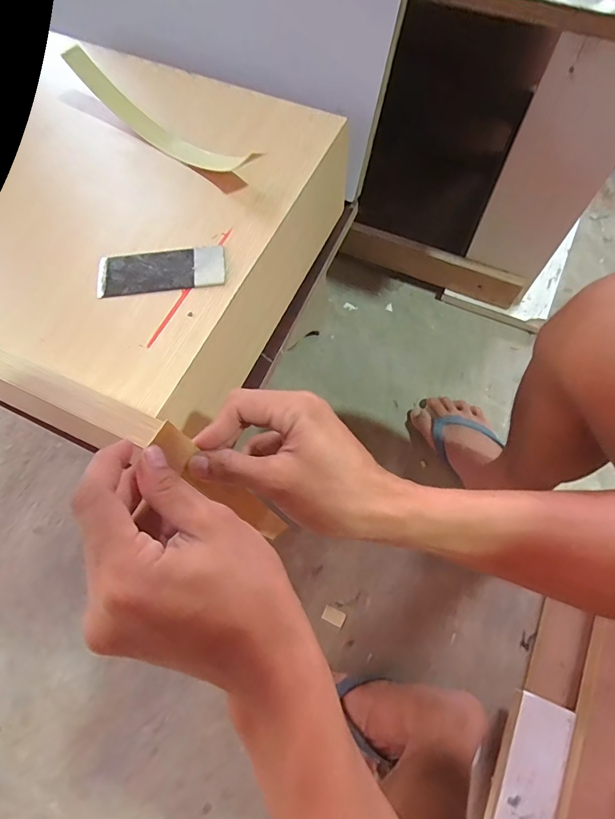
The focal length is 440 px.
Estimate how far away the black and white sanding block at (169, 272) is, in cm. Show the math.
Edges: (97, 279), (225, 266)
Real span ~ 10.4 cm
Span in the image = sqrt((225 - 97)**2 + (279 - 266)**2) = 129 px
Distance from the camera = focal length * real span / span in the image = 440 * 10.4 / 129 = 35.5 cm
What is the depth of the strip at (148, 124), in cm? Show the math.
Edges: (61, 55), (244, 165)
Real span ~ 19.2 cm
Span in the image = sqrt((244 - 61)**2 + (165 - 55)**2) = 214 px
Distance from the camera = focal length * real span / span in the image = 440 * 19.2 / 214 = 39.5 cm
